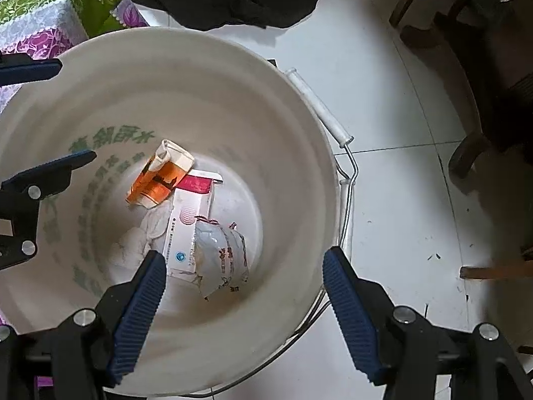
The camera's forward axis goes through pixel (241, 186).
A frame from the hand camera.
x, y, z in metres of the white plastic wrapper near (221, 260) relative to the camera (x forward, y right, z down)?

0.311, -0.025, 0.084

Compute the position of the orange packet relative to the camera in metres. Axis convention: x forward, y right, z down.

0.361, -0.089, -0.020

